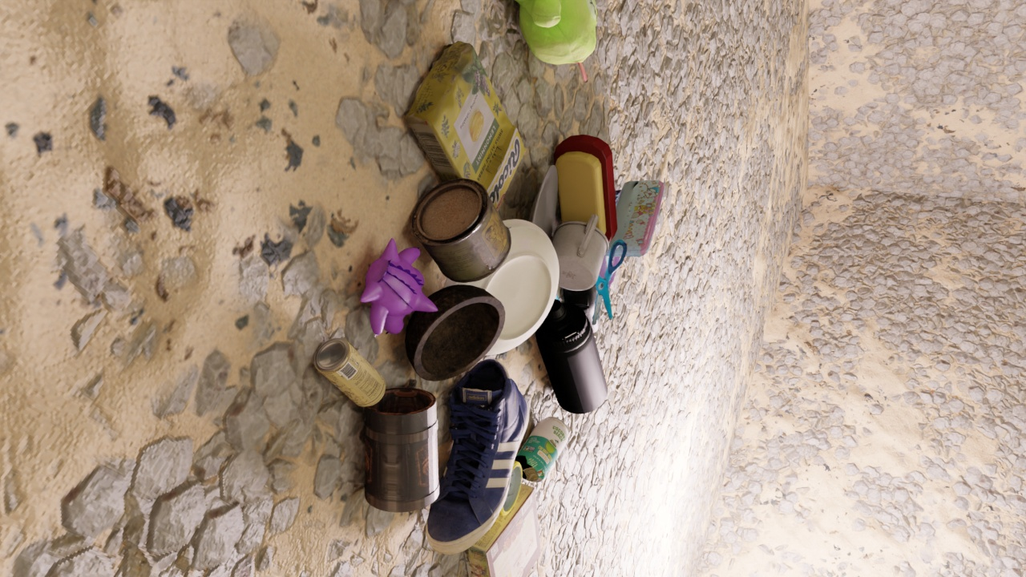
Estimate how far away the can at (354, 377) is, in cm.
72.0
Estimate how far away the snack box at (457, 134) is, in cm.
82.8
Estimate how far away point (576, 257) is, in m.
1.031
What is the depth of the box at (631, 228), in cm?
122.3
